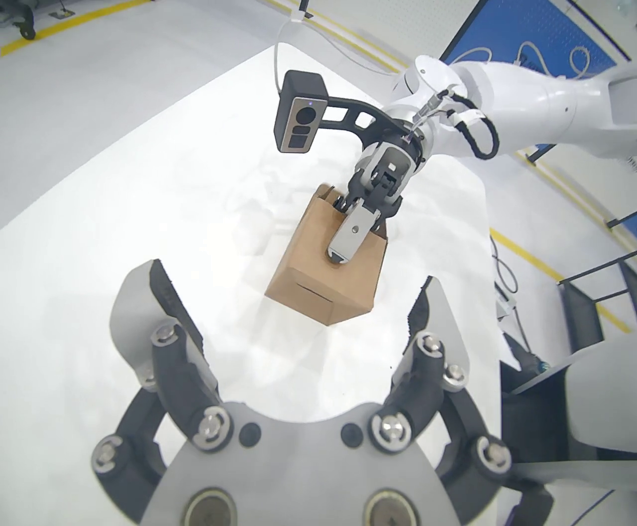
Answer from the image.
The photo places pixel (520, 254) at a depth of 165 cm.
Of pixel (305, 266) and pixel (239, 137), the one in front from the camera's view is pixel (305, 266).
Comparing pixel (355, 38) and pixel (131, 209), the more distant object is pixel (355, 38).
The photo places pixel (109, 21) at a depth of 129 cm.
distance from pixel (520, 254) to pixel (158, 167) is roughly 221 cm
